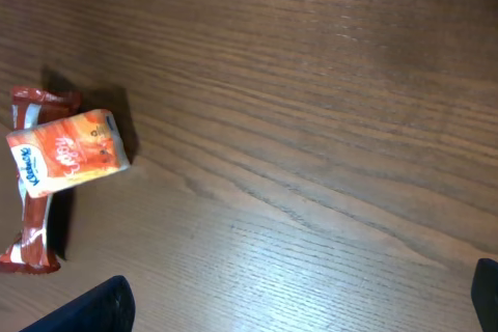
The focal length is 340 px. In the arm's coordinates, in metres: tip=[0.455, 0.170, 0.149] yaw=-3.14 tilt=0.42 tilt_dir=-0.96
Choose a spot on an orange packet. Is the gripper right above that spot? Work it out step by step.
Orange packet: pixel (68, 153)
Going straight down, the gripper lands at: (347, 204)
Error right in the image ~ -0.208 m
Error up in the image ~ 0.036 m
Image right, in the arm's axes = (cos(yaw), sin(yaw)) = (cos(-3.14), sin(-3.14)) = (-1.000, -0.002)
Image up, in the arm's axes = (-sin(yaw), cos(yaw)) = (0.002, -1.000)
Move = error right * image right + error up * image up = -0.208 * (-1.000, -0.002) + 0.036 * (0.002, -1.000) = (0.208, -0.036) m
Target = tip + move = (0.455, 0.170) + (0.208, -0.036) = (0.663, 0.134) m
Distance to move = sqrt(0.208**2 + (-0.036)**2) = 0.211 m
Lined up (within 0.02 m)? 0.211 >= 0.02, so no
